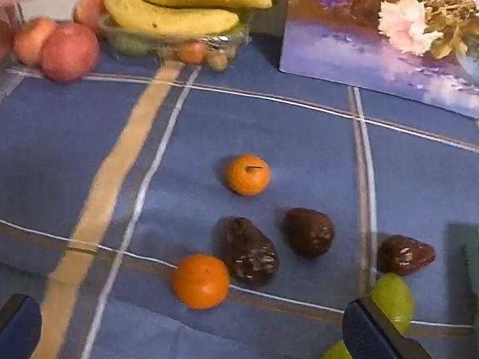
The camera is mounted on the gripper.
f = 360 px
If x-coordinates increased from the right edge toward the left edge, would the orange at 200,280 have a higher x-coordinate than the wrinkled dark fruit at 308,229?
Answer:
yes
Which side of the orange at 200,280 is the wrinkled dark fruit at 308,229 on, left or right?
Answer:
right
